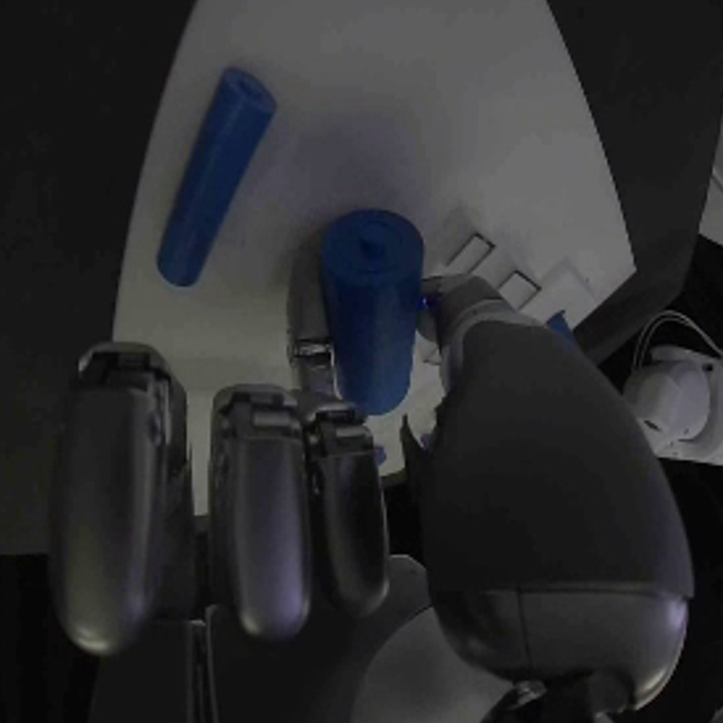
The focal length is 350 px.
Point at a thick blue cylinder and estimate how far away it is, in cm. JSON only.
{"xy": [237, 116], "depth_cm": 6.3}
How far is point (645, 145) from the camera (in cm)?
15.5
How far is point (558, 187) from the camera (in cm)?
14.9
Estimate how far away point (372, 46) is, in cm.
7.6
